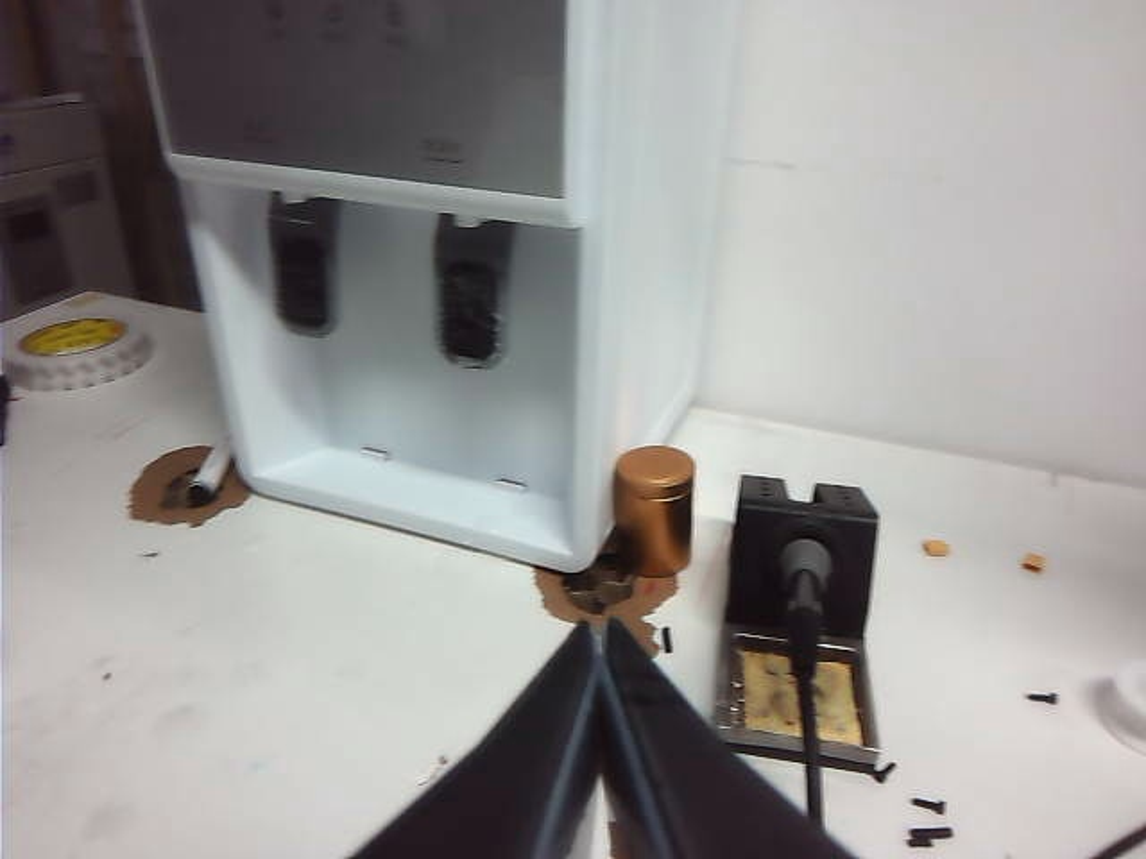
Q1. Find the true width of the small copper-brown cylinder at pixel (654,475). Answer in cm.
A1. 4.3 cm

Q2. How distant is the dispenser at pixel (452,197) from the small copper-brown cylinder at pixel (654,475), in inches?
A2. 7.4 in

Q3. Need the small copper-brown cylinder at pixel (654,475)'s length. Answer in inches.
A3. 3.0 in

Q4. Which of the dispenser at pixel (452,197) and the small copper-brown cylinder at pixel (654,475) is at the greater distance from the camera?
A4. the small copper-brown cylinder

